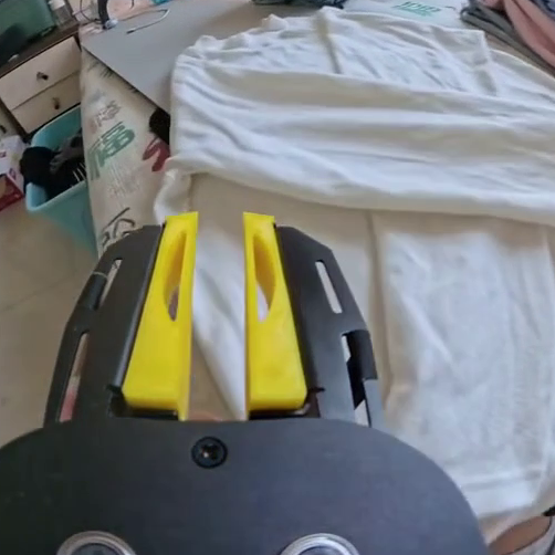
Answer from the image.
### Does pixel (152, 185) appear closer to the camera than pixel (71, 66) in this picture? Yes or no?
yes

### From where the camera sits, does pixel (259, 112) lie nearer than pixel (230, 49)? Yes or no?
yes

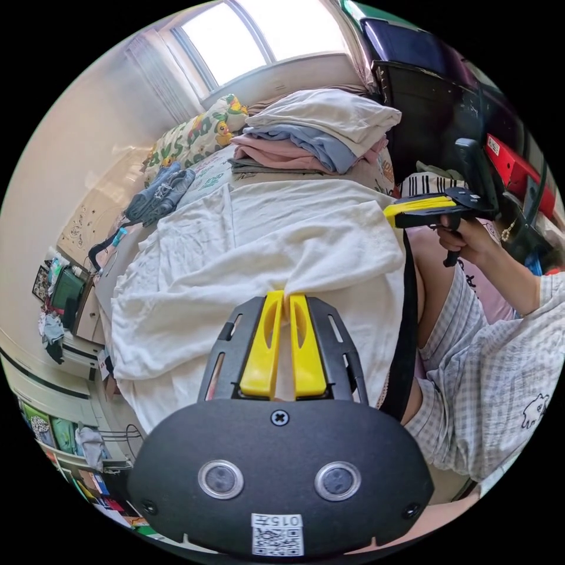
### Does pixel (279, 153) appear closer to the camera than pixel (378, 361) in this picture? Yes or no?
no

### From where the camera sits, does pixel (406, 165) lie nearer than pixel (299, 206)? Yes or no?
no

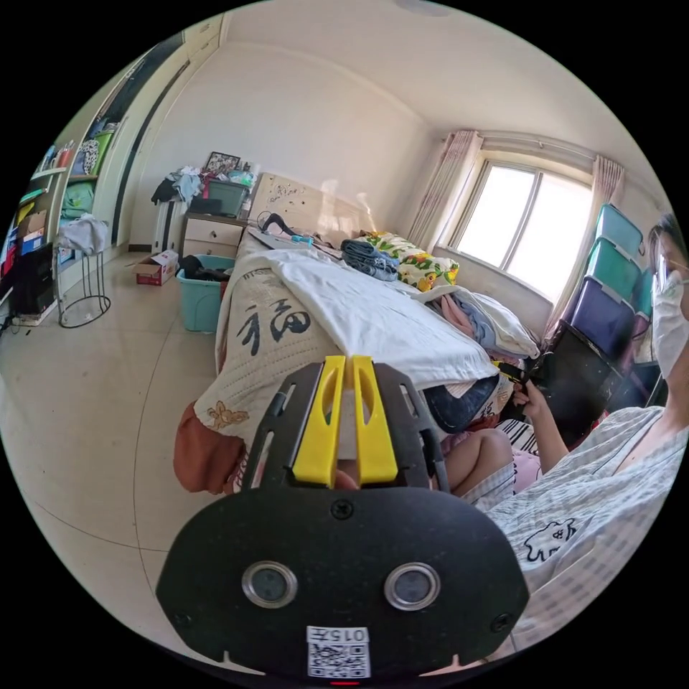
### Does pixel (387, 195) appear closer to the camera than pixel (200, 473) in this picture? Yes or no?
no

### From where the camera sits, does pixel (270, 235) lie nearer than pixel (512, 328)? Yes or no?
no

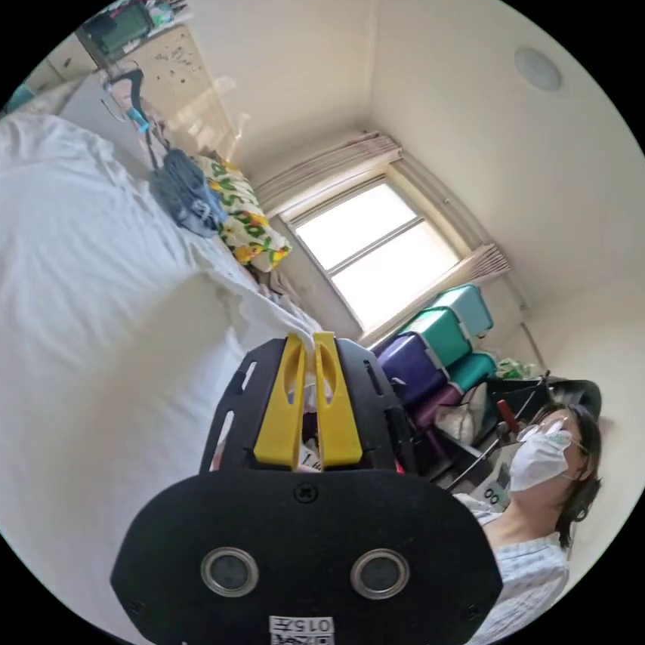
### Does pixel (348, 315) appear closer to the camera than pixel (454, 402) in this picture? Yes or no?
no

### From where the camera sits, does pixel (349, 322) lie nearer than pixel (374, 483)? Yes or no?
no

